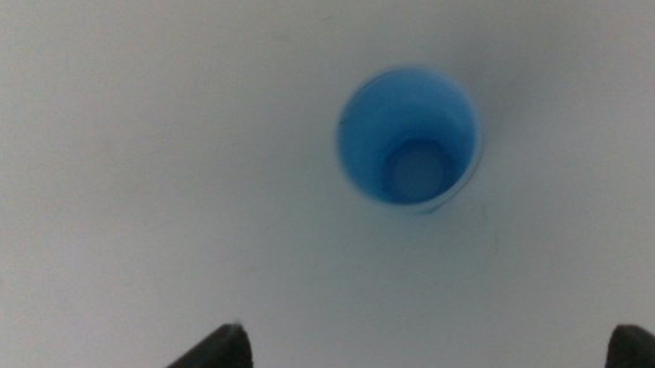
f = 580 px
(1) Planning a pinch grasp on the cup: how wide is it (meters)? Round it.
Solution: 0.07 metres
